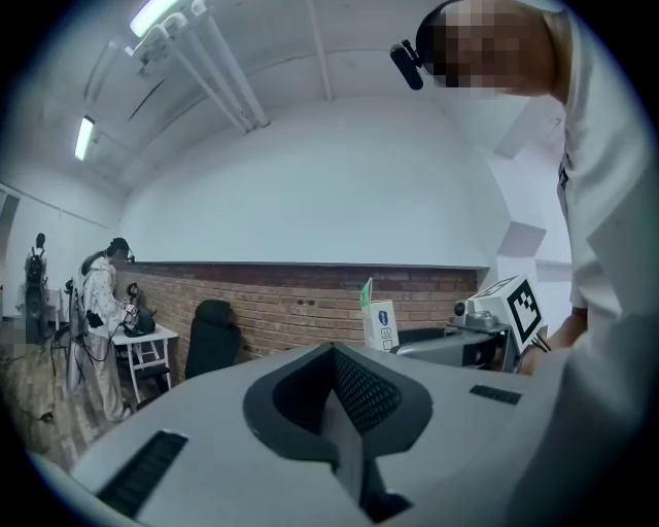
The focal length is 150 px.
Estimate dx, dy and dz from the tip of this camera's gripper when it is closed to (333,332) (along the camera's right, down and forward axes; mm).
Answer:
(29, 369, 783)

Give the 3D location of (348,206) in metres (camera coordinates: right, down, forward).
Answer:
(0.127, -0.335, 0.876)

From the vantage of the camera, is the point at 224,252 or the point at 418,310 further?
the point at 224,252

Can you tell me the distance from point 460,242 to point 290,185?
1.117 m

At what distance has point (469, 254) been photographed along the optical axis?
70.4 cm

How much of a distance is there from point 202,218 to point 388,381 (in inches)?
61.67

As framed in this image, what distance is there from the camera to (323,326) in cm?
90.9

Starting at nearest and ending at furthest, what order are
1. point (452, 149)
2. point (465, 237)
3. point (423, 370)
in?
point (423, 370) < point (465, 237) < point (452, 149)

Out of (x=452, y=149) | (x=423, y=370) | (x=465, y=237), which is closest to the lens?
(x=423, y=370)

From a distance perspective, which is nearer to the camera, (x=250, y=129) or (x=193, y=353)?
(x=193, y=353)

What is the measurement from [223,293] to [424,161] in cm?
176.3

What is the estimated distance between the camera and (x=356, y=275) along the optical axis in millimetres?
934

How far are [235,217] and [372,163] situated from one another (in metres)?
1.030

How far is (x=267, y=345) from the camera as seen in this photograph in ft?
3.095

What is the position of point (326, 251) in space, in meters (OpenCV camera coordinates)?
(0.000, -0.065, 0.848)

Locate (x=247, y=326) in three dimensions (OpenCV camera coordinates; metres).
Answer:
(-0.563, 0.452, 0.992)

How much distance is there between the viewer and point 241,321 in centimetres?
100.8

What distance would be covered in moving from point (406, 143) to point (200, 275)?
1.985m

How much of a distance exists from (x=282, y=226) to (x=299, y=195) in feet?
0.782

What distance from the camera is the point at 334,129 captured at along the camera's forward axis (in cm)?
102.9

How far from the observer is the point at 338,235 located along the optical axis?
0.854 meters

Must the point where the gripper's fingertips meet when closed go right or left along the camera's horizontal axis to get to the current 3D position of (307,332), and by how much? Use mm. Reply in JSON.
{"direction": "left", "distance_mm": 130}

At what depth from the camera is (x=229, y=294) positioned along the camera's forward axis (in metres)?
1.066

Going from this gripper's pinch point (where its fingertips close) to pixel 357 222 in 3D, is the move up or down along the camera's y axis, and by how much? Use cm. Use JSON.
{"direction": "up", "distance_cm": 28.2}

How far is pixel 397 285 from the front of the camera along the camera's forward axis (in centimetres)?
88.0

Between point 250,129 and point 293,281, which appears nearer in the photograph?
point 293,281

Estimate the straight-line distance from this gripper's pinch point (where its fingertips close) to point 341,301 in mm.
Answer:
834
